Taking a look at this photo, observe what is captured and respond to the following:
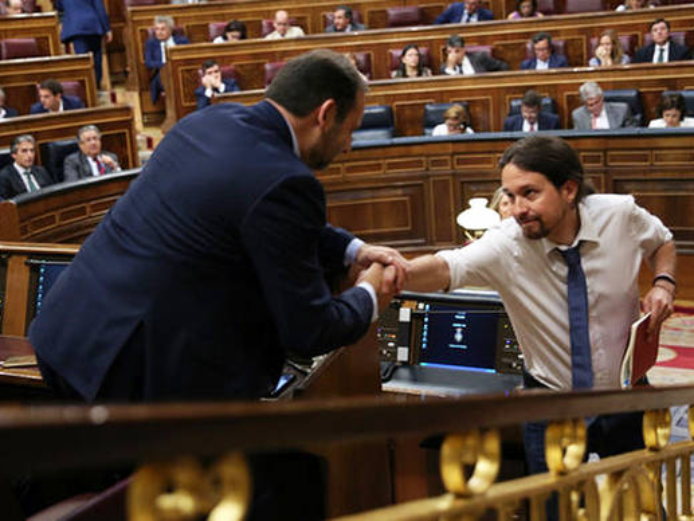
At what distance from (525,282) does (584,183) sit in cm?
28

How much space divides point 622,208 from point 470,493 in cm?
137

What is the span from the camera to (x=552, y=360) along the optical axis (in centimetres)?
211

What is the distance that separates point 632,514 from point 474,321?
1757 mm

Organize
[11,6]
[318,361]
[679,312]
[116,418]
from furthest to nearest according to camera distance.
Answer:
1. [11,6]
2. [679,312]
3. [318,361]
4. [116,418]

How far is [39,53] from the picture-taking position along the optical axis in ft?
29.4

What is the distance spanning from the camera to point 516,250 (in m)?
2.10

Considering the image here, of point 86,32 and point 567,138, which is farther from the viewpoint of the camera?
point 86,32

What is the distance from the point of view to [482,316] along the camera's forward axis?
292cm

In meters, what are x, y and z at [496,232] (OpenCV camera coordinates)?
(0.31, -0.06, 2.14)

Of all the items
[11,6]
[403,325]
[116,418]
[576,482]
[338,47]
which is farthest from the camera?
[11,6]

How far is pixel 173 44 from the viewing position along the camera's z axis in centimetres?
878

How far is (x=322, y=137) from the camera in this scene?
1629 millimetres

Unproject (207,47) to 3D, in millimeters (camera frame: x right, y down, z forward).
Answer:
(-1115, -1700, 8063)

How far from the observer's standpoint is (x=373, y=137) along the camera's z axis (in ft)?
23.2

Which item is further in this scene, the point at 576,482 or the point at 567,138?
the point at 567,138

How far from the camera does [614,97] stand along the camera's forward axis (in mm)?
6646

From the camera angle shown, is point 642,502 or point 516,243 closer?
point 642,502

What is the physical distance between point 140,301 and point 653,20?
23.4 ft

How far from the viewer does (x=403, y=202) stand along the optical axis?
6.41 meters

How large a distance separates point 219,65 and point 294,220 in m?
6.87

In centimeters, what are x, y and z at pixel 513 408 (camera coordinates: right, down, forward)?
(15, 13, 89)

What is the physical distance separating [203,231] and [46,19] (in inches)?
323
